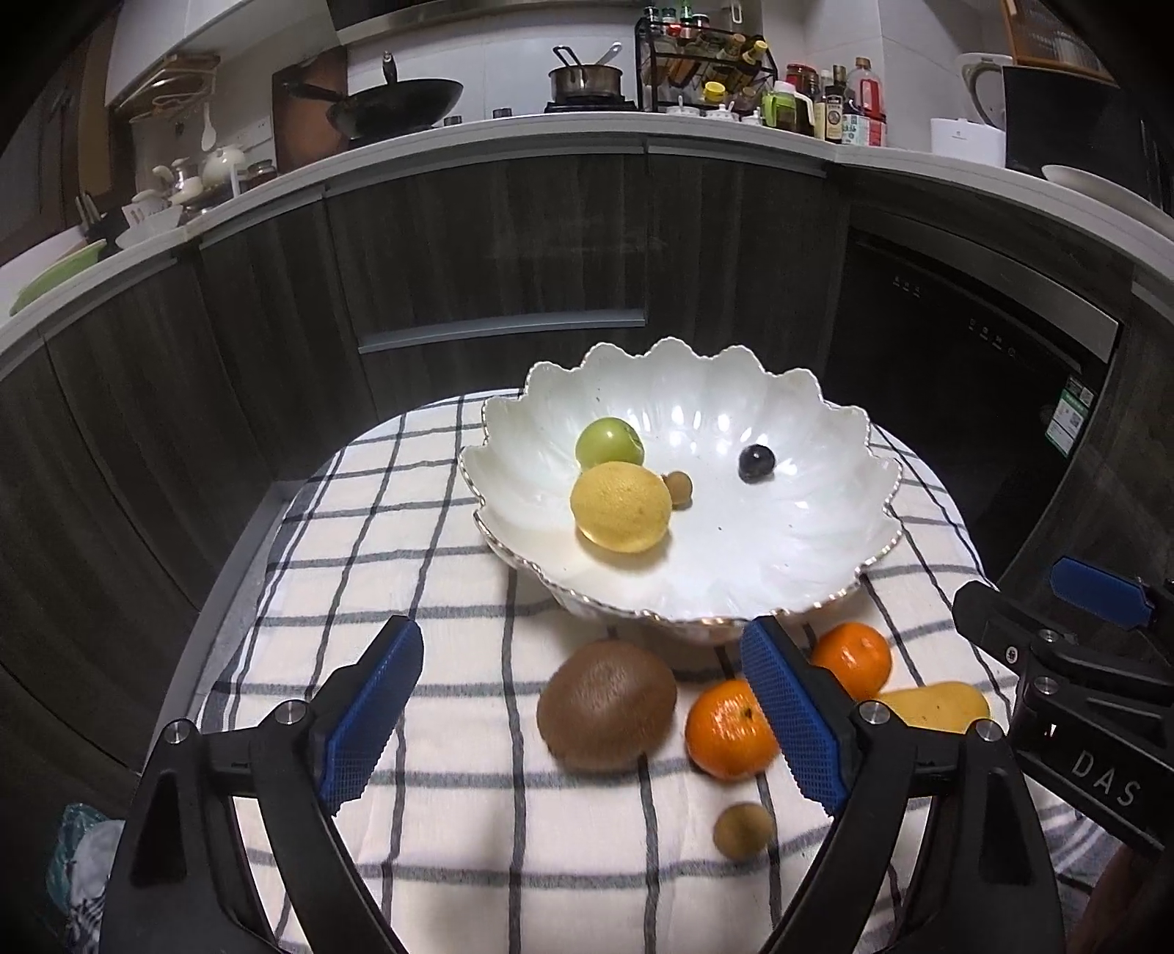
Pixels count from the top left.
Q1. Any idea how wide the lemon at pixel <621, 505> is?
A1. Approx. 60 millimeters

Q2. please estimate depth for the white scalloped bowl
A2. Approx. 281 millimeters

Q3. What's the range from the camera to the kiwi at pixel <605, 710>?
A3. Approx. 170 millimeters

